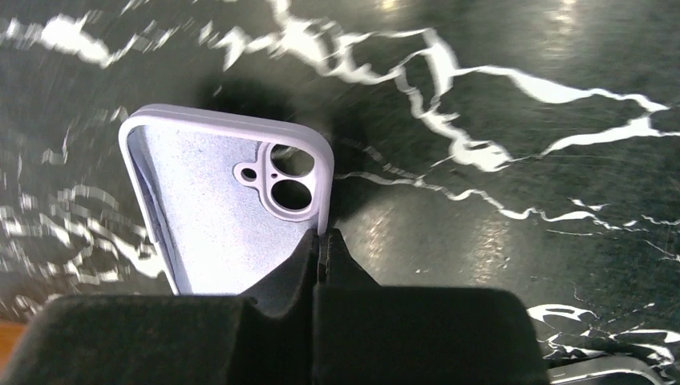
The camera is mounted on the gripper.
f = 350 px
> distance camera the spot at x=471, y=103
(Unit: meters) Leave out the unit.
0.114
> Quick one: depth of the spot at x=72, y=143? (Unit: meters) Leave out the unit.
0.168
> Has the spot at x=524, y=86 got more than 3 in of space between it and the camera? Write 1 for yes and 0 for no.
1
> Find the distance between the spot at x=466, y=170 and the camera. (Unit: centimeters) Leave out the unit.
12.8
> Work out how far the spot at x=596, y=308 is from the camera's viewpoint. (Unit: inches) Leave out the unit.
5.9
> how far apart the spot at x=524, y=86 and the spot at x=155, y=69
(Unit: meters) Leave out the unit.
0.132
